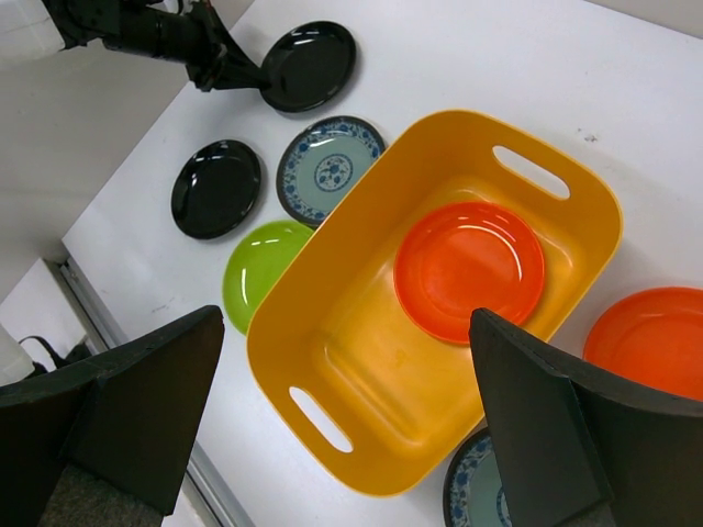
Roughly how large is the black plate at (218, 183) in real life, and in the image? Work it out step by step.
Actual span ≈ 14.8 cm
Edges: (179, 227), (253, 153)
Span in the image = √((253 − 179)² + (227 − 153)²) = 105 px
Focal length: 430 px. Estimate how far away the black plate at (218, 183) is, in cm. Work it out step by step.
Depth = focal length × actual span / span in the image = 430 × 14.8 / 105 = 60.6 cm
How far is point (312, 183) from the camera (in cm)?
55.7
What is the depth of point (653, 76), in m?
0.443
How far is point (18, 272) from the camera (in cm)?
69.5
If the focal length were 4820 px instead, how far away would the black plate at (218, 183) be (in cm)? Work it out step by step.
Depth = focal length × actual span / span in the image = 4820 × 14.8 / 105 = 679.4 cm
